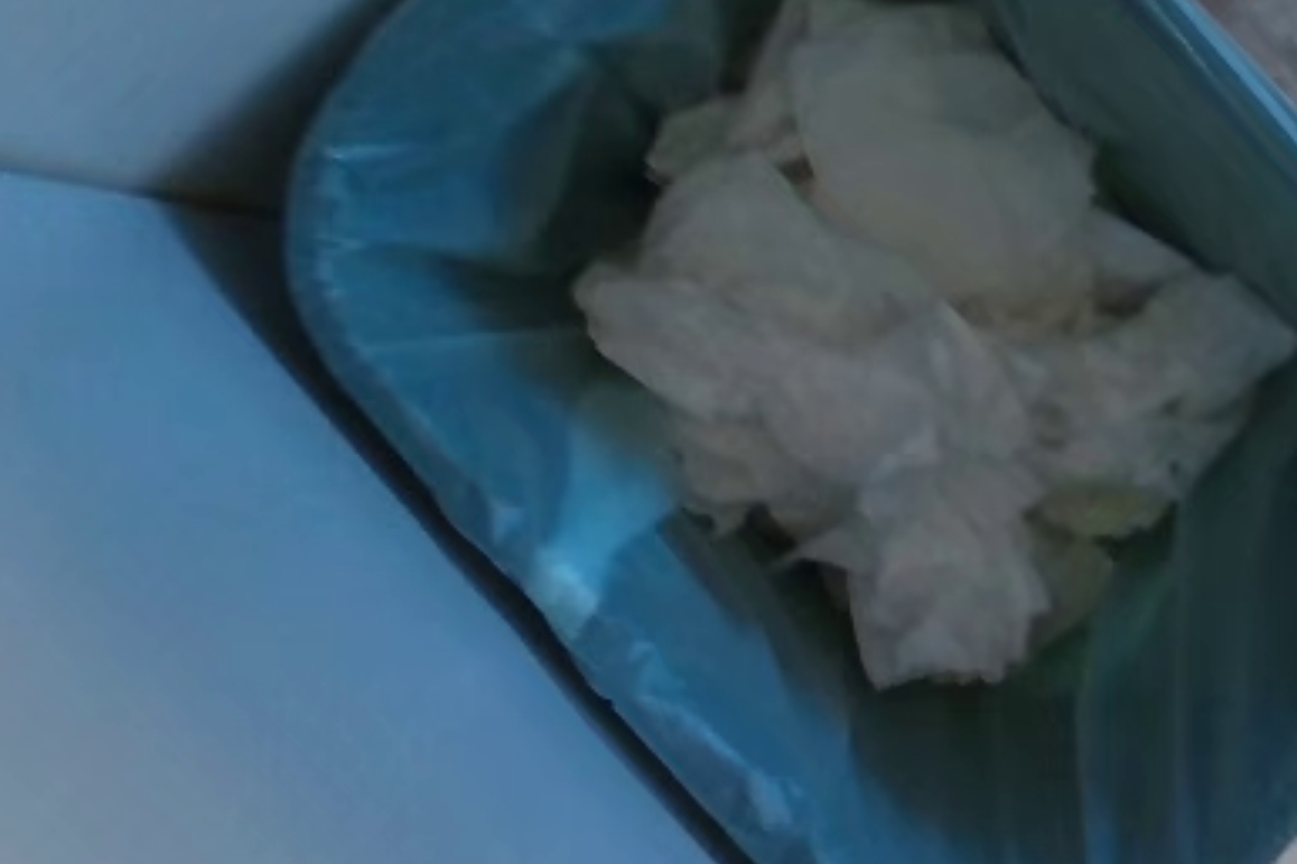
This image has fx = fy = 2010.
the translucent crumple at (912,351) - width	9.9 inches
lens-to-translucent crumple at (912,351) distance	31.1 inches
